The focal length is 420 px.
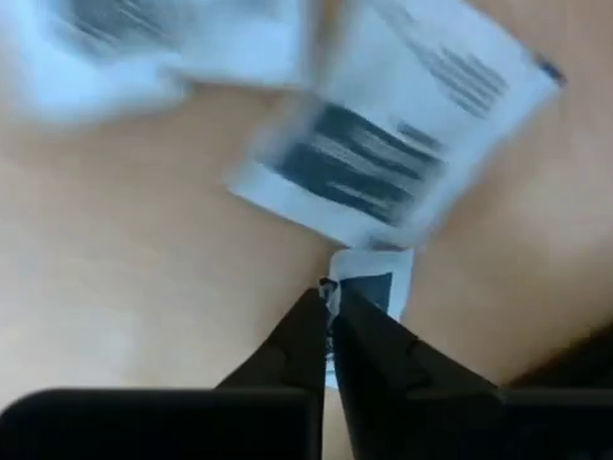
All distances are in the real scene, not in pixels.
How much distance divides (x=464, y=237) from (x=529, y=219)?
0.018 metres

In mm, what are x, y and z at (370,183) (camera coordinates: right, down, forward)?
(15, -11, 101)

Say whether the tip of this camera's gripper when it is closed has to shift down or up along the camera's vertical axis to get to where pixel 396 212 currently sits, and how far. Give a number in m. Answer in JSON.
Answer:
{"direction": "up", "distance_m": 0.023}

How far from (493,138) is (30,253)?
0.386 ft

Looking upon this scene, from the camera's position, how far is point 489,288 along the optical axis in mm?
126

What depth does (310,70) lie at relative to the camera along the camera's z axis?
8.5 cm

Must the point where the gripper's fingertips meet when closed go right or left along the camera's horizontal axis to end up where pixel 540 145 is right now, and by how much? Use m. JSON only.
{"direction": "right", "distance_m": 0.051}

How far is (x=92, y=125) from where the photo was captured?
0.283ft

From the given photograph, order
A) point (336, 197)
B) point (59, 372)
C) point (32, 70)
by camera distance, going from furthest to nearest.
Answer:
1. point (59, 372)
2. point (336, 197)
3. point (32, 70)

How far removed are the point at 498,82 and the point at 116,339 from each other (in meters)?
0.122

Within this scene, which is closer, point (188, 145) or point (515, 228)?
point (188, 145)

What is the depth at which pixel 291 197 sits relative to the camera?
100mm

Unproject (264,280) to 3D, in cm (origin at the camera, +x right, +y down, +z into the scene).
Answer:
(-1.2, 1.4, 11.5)

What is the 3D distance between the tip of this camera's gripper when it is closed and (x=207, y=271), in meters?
0.033

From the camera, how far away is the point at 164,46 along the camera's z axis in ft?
0.254

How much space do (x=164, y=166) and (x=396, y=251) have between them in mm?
64

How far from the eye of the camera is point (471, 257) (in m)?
0.119

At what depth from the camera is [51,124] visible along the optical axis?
0.085m

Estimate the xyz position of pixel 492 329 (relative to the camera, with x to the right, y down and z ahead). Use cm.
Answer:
(6.0, 3.2, 13.6)

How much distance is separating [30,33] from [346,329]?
0.082 m

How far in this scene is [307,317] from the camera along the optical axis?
0.084m

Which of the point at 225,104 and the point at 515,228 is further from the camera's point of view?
the point at 515,228

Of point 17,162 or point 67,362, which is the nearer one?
point 17,162

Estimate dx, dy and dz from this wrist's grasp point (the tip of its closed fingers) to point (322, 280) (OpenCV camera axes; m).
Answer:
(-0.001, -0.005, 0.007)

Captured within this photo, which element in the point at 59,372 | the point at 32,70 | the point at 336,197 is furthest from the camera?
the point at 59,372

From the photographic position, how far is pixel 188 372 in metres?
0.132
